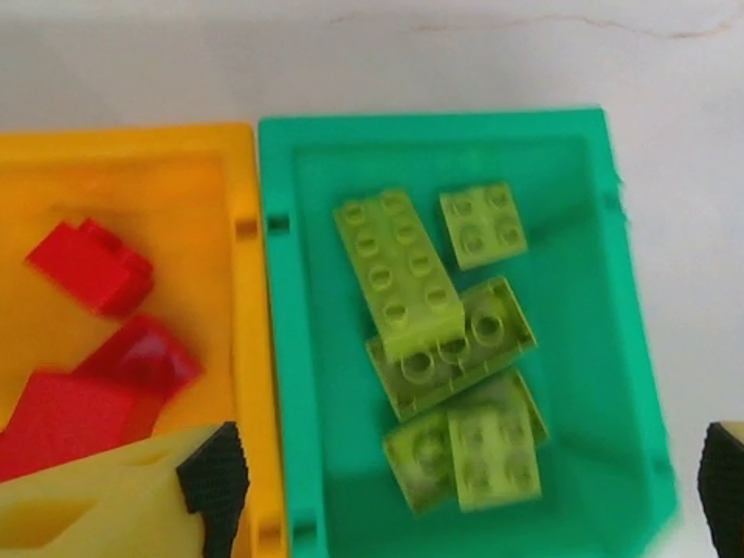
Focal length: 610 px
Prompt: Panning which way, left or right, would carry the orange-yellow bin seen at (174, 189) out of view before it ever reaches the centre?
1: left
2: right
Response: 2: right

Prompt: If I poke the orange-yellow bin seen at (174, 189) on its left side, will it slide toward the centre of the photo?
1: no
2: yes
Response: 2: yes

